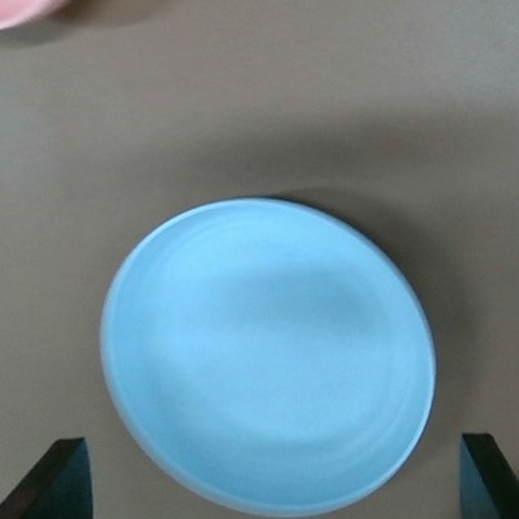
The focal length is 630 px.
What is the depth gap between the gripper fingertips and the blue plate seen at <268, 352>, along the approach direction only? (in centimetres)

21.9 centimetres

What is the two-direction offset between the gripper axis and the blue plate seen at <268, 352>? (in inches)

0.7 inches to the left, then 1.9 inches down

